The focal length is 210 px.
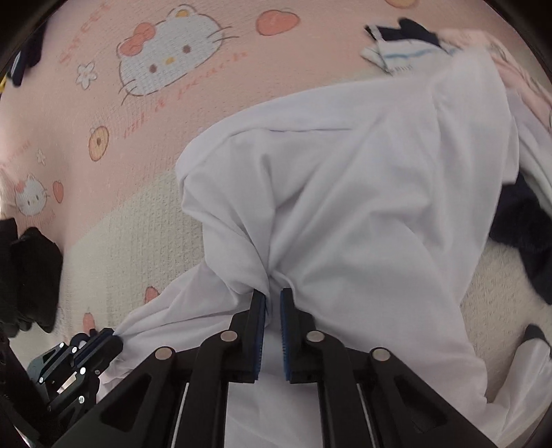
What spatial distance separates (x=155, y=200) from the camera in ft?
0.548

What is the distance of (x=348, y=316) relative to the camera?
9.1 centimetres

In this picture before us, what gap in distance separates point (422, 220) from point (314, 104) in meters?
0.099

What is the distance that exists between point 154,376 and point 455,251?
149 millimetres

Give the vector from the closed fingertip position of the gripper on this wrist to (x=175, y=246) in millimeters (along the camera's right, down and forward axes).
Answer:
(-75, -29, 17)

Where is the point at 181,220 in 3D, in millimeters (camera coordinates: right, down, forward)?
(-70, -13, 149)

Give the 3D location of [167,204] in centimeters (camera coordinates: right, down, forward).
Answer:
(-8.9, -2.8, 15.9)

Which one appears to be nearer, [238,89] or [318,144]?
[318,144]

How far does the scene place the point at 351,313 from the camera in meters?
0.091

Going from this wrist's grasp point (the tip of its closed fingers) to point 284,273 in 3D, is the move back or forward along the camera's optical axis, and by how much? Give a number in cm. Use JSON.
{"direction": "back", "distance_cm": 2.6}

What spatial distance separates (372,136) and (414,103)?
0.058 meters

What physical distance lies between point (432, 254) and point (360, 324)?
5.3 centimetres

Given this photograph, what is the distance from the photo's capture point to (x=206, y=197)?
4.71 inches

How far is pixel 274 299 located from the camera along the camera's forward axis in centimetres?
10.3

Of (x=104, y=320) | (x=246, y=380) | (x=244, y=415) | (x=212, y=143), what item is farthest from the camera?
(x=104, y=320)

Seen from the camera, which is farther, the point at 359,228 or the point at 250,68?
the point at 250,68

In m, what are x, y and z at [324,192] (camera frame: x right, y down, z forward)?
(0.025, -0.023, 0.105)

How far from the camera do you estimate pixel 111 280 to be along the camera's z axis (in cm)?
17.3

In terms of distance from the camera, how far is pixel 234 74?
0.177 m

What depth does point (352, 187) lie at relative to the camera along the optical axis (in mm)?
102

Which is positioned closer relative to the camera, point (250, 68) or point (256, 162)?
point (256, 162)

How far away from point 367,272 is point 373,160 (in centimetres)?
6.1

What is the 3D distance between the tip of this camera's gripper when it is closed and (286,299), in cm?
3.7

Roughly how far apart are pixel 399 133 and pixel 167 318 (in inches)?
7.46

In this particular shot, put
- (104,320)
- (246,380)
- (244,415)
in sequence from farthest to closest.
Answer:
(104,320), (244,415), (246,380)

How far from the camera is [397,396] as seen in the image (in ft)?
0.147

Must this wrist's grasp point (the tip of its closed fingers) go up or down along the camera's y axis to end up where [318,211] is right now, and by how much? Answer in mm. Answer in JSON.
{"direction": "up", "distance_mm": 49}
